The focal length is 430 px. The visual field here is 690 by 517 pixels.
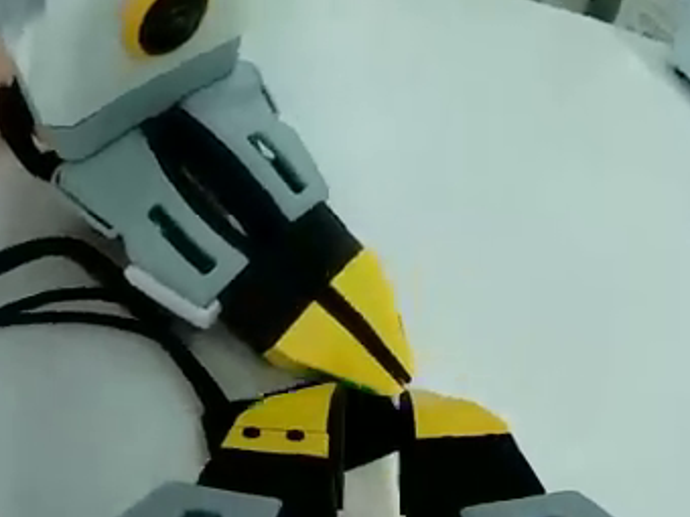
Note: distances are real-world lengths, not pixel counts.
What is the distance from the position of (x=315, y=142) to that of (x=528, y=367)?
161 mm

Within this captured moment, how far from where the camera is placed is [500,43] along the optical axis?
0.37 meters

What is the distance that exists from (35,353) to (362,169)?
185mm

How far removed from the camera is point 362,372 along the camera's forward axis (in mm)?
140

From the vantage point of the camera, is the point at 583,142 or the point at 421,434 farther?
the point at 583,142

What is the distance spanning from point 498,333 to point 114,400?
155 millimetres

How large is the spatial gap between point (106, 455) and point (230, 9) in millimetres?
157

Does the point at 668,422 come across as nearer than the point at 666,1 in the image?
Yes

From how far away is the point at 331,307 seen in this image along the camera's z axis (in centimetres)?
14.1

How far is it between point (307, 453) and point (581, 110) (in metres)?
0.35

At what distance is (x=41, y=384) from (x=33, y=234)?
0.255ft

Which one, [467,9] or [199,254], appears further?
[467,9]

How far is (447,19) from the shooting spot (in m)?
0.39

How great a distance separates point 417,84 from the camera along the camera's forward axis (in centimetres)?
29.1

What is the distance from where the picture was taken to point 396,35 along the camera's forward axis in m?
0.34

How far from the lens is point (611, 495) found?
13.1 centimetres

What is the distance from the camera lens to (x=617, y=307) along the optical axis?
0.19 metres

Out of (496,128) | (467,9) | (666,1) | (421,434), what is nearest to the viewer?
(421,434)

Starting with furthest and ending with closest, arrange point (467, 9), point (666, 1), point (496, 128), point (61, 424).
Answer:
1. point (666, 1)
2. point (467, 9)
3. point (496, 128)
4. point (61, 424)

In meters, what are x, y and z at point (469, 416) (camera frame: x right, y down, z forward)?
(0.028, 0.038, 0.094)

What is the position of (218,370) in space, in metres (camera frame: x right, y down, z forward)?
(-0.047, 0.042, 0.151)

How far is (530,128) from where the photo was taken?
0.28 m

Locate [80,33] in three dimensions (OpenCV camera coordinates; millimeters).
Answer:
(-71, -54, 85)
